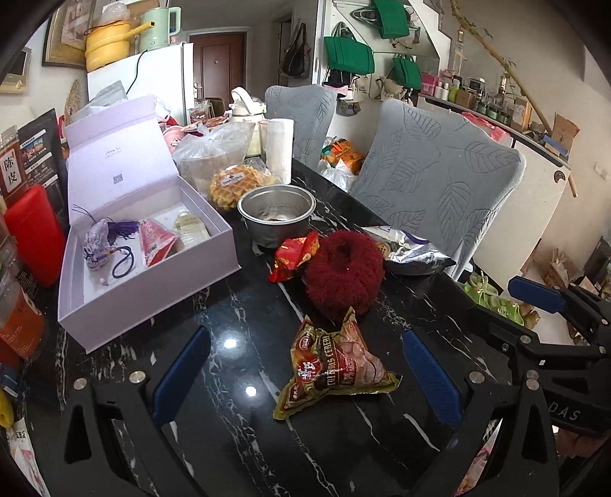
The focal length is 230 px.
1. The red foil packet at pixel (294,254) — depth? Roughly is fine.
0.23 meters
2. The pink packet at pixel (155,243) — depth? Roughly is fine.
0.27 meters
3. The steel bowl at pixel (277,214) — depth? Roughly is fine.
0.34 meters
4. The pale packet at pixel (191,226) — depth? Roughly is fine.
0.30 meters
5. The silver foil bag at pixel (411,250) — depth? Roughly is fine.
0.25 meters
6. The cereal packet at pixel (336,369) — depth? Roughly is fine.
0.14 meters
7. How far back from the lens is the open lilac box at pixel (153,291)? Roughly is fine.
0.20 meters
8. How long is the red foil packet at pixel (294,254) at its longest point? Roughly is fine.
0.07 meters
